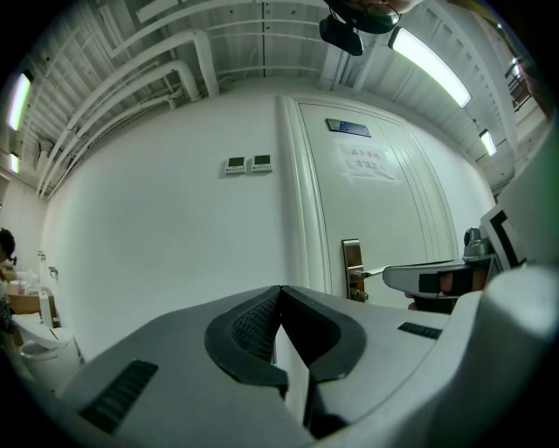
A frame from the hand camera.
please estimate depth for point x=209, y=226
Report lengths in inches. Roughly 18.2 in.
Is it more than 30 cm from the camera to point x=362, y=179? yes
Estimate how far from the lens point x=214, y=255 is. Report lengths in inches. Estimated at 17.2 in.
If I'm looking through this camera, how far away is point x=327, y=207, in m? Somewhere near 0.507 m.
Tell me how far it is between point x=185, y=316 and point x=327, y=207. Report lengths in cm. Estimated: 52.5 cm.
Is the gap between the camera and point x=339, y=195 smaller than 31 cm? no
